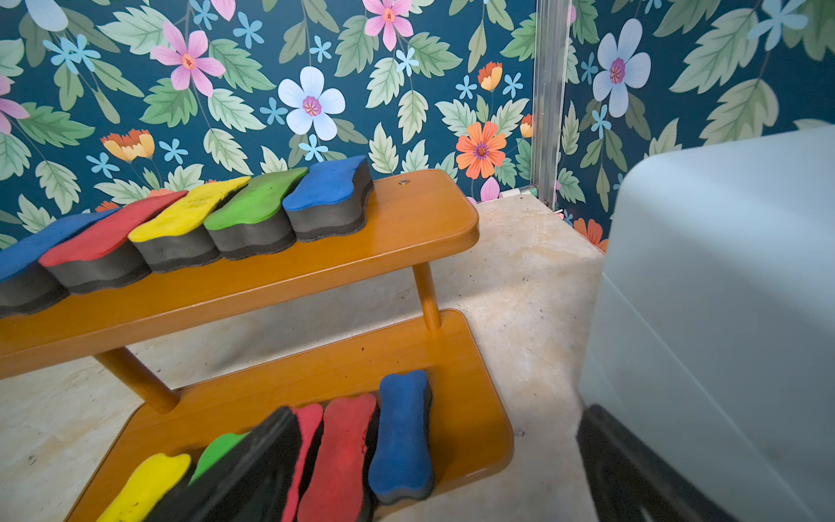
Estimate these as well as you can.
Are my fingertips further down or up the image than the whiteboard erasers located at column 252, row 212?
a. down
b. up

a

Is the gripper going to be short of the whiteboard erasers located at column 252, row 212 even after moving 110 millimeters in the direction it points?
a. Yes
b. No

b

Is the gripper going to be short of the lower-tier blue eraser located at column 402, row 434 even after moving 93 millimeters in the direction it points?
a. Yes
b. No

b

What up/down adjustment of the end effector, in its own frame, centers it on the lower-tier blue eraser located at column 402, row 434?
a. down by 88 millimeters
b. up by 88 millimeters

a

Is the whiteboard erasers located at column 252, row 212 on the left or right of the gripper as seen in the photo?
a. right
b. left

b

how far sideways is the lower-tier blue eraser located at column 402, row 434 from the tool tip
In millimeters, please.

left by 18 millimeters

